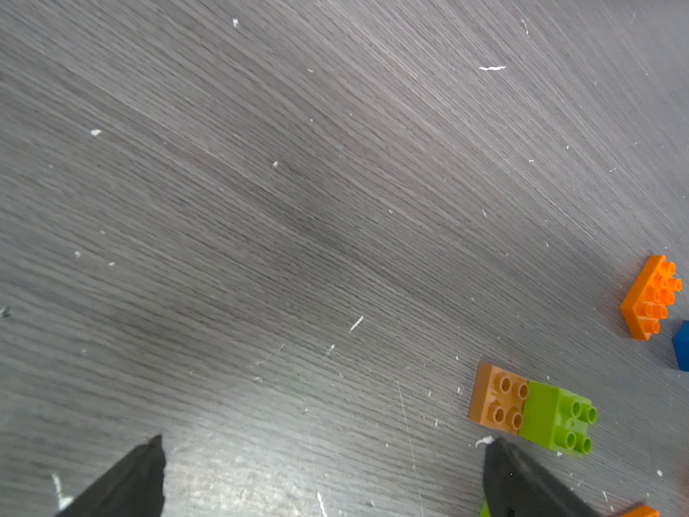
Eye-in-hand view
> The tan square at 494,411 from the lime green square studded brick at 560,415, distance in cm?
3.7 cm
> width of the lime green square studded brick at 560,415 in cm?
3.7 cm
